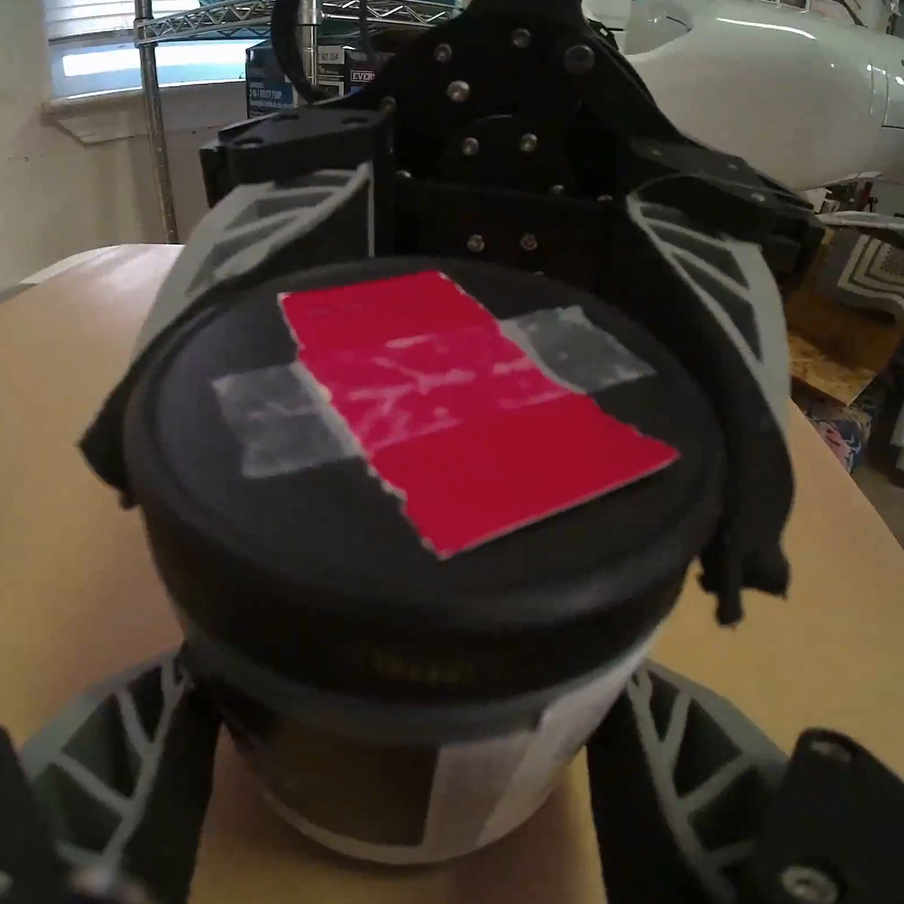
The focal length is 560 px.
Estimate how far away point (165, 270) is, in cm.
37.2
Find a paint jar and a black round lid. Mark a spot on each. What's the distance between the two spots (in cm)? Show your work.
Paint jar: at (411, 670), depth ≈ 4.9 cm
Black round lid: at (298, 567), depth ≈ 4.6 cm
Offset in the image plane ≈ 1.3 cm
Depth offset = 4.9 - 4.6 = 0.3 cm
Distance = √(offset in the image plane² + depth offset²) = √(1.3² + 0.3²) = 1.3 cm
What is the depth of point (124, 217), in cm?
85.4
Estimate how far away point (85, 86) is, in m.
0.78
